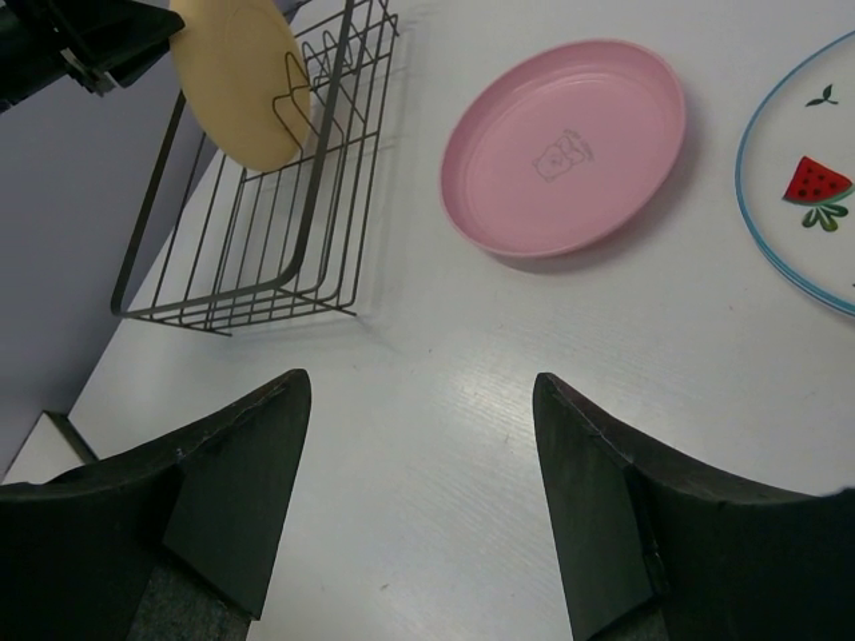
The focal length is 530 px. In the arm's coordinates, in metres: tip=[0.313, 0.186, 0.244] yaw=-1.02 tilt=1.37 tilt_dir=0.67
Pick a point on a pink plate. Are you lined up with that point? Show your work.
Pink plate: pixel (568, 143)
Going straight down, the gripper lands at: (618, 489)
Gap right in the image ≈ 0.003 m
Gap up in the image ≈ 0.270 m
Image right, in the arm's axes = (cos(yaw), sin(yaw)) = (cos(-1.02), sin(-1.02)) = (0.523, -0.852)
Image up, in the arm's axes = (-sin(yaw), cos(yaw)) = (0.852, 0.523)
Move = gap right × image right + gap up × image up = 0.003 × (0.523, -0.852) + 0.270 × (0.852, 0.523) = (0.232, 0.139) m
New position = tip + move = (0.313, 0.186) + (0.232, 0.139) = (0.545, 0.325) m
Length of the move = √(0.232² + 0.139²) = 0.270 m
Lined up (within 0.02 m)? 0.270 ≥ 0.02, so no
